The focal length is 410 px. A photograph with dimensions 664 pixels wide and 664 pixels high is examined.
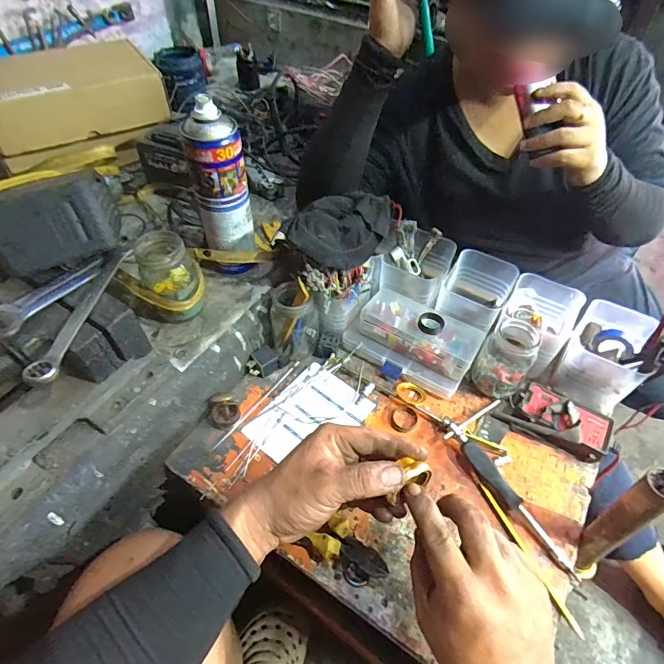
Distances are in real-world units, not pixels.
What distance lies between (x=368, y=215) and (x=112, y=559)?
0.467 meters

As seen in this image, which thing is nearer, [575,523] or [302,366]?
[575,523]

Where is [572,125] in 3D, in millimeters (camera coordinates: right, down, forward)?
(278, -239, 479)

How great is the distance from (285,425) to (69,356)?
0.253 metres

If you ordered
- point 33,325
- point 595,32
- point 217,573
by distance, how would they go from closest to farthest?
point 217,573 < point 33,325 < point 595,32

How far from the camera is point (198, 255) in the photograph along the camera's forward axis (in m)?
0.564

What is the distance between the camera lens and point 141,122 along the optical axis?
708 millimetres

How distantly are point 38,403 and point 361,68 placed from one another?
536 millimetres

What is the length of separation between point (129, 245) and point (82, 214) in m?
0.079

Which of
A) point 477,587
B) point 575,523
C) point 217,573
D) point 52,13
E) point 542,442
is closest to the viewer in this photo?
point 477,587

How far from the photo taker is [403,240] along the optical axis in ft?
2.025

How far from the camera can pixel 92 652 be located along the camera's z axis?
284 mm

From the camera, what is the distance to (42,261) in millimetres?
421

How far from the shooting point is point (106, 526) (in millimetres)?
452

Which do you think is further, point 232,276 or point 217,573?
point 232,276

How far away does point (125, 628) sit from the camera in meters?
0.296

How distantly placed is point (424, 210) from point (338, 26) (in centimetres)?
56.4

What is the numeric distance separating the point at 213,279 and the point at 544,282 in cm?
46.5

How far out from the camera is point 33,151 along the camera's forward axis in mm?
673

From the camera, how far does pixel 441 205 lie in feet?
2.202

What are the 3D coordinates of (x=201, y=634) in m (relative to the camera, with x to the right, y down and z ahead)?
(-0.101, 0.234, 0.321)

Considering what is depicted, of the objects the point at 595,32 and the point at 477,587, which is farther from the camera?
the point at 595,32

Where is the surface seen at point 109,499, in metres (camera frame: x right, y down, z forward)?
(-0.238, 0.179, 0.442)
